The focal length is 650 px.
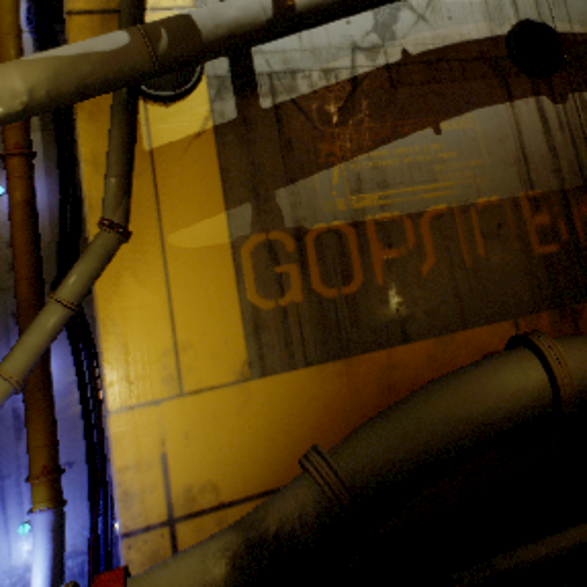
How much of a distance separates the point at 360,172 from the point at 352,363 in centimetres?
206

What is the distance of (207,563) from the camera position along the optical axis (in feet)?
18.6

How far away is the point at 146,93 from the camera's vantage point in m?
6.86

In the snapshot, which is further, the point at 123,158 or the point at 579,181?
the point at 579,181

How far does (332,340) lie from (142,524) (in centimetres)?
234

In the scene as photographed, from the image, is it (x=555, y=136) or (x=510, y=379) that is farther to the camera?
(x=555, y=136)

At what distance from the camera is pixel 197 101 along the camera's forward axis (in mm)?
7012

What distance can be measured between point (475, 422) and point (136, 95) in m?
4.47

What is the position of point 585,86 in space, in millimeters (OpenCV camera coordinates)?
(3875, -2699, 7897)

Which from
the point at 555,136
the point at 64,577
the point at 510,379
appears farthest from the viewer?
the point at 555,136

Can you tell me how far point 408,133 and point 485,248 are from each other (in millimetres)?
1628

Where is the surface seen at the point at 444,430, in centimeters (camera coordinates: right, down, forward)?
(135, 115, 594)

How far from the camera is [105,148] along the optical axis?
6831 mm

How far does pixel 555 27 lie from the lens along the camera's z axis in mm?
7882

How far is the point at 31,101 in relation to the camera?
18.5ft

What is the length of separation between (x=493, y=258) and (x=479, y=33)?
114 inches

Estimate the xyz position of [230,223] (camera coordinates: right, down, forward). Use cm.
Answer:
(-63, -76, 700)

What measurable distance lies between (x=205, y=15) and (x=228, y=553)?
14.8 feet

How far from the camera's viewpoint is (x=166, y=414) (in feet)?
22.3

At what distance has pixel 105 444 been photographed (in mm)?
7143

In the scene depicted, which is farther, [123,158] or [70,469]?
[70,469]

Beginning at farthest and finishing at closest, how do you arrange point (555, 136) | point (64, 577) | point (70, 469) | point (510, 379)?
point (555, 136) > point (70, 469) > point (64, 577) > point (510, 379)

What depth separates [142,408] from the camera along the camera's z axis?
6773 millimetres
